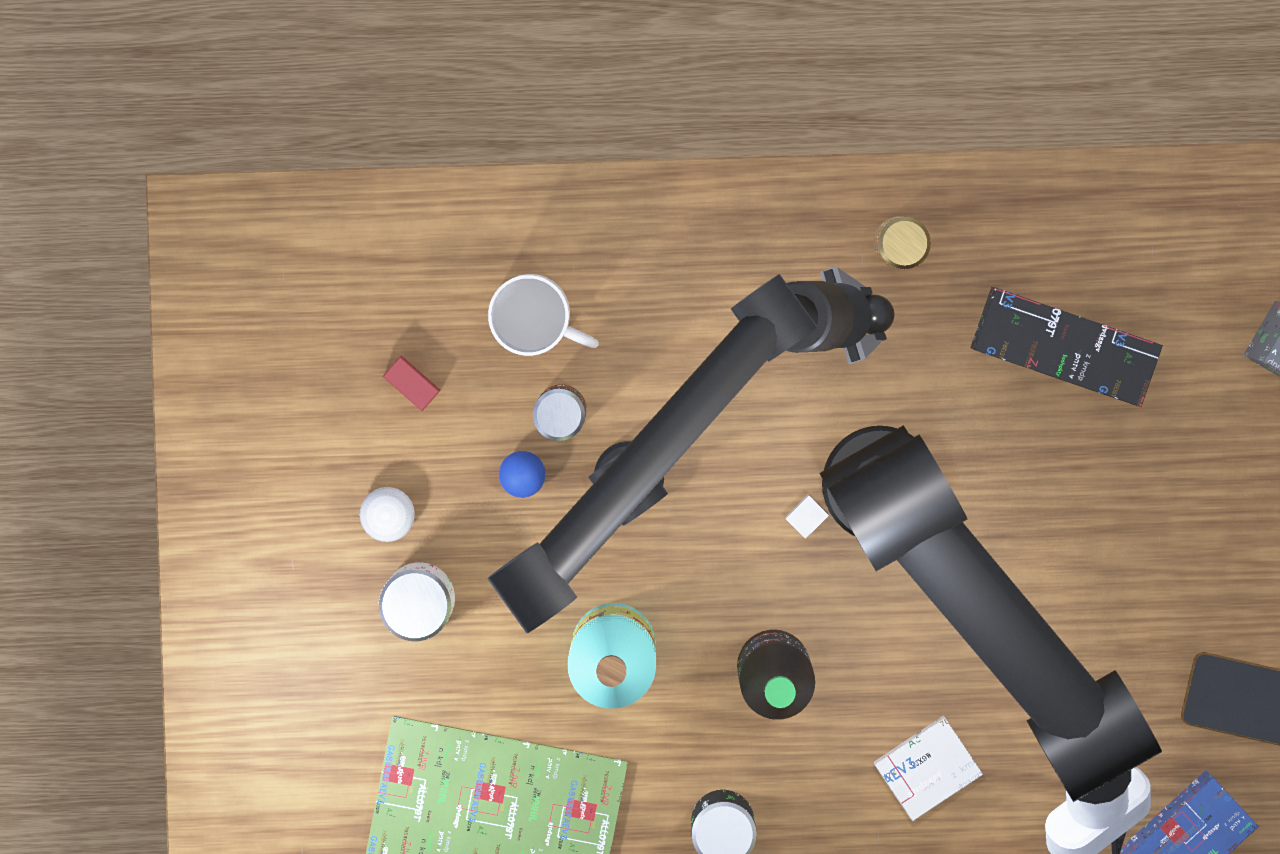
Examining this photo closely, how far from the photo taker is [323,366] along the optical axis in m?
5.476

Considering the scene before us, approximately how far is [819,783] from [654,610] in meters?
0.249

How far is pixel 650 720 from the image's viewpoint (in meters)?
5.491

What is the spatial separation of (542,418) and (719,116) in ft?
3.177

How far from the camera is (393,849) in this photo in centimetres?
548.7

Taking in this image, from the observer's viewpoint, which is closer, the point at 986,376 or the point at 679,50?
the point at 986,376

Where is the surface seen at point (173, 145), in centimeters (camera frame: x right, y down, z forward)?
(-55.1, -33.3, 622.6)

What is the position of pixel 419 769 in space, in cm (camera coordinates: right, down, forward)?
(-22.9, 35.6, 548.4)

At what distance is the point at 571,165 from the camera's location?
17.935 feet

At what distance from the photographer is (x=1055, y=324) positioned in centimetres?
540.6

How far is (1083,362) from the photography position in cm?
540.7

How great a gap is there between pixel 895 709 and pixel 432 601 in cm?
50.5

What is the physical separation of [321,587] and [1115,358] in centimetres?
85.7

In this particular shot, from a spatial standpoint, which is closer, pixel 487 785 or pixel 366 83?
pixel 487 785

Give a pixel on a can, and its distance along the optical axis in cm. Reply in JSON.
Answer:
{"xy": [559, 412], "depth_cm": 534.3}

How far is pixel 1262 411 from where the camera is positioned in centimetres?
547.5

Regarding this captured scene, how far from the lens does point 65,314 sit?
623.5 cm
